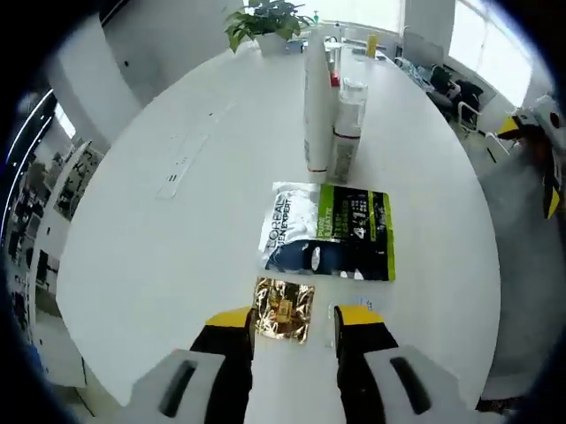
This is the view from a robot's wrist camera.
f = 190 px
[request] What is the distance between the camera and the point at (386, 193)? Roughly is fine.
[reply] The z-distance from the camera to the point at (386, 193) is 23 cm.
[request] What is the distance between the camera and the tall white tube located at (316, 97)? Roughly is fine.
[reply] The z-distance from the camera to the tall white tube located at (316, 97) is 13 cm.
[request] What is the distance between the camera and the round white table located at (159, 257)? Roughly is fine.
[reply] The z-distance from the camera to the round white table located at (159, 257) is 21 cm.
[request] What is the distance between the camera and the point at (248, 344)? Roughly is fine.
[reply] The z-distance from the camera to the point at (248, 344) is 7 cm.
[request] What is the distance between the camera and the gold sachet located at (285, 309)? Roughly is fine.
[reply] The z-distance from the camera to the gold sachet located at (285, 309) is 18 cm.
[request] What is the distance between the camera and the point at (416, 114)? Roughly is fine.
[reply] The z-distance from the camera to the point at (416, 114) is 32 cm.
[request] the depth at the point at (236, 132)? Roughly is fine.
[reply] The point at (236, 132) has a depth from the camera of 31 cm.
